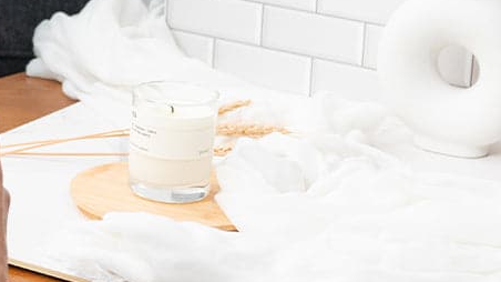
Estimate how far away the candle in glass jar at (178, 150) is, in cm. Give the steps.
Edges: (173, 82), (173, 203)
Real span ≈ 11.6 cm
Span in the image = 203 - 82 = 121 px
Focal length ≈ 1330 px
Distance from the camera = focal length · real span / span in the image = 1330 · 11.6 / 121 = 127.5 cm
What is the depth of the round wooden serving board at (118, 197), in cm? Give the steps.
Edges: (70, 193), (221, 207)
Real span ≈ 14.6 cm
Span in the image = √((221 - 70)² + (207 - 193)²) = 152 px
Distance from the camera = focal length · real span / span in the image = 1330 · 14.6 / 152 = 127.8 cm
